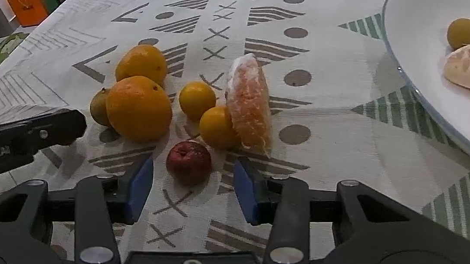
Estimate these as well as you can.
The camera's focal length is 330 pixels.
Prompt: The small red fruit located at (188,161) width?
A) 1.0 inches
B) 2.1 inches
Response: A)

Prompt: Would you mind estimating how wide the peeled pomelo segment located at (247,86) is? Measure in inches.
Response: 0.9 inches

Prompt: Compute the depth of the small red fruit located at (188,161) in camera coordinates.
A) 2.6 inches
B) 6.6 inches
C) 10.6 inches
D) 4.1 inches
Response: B)

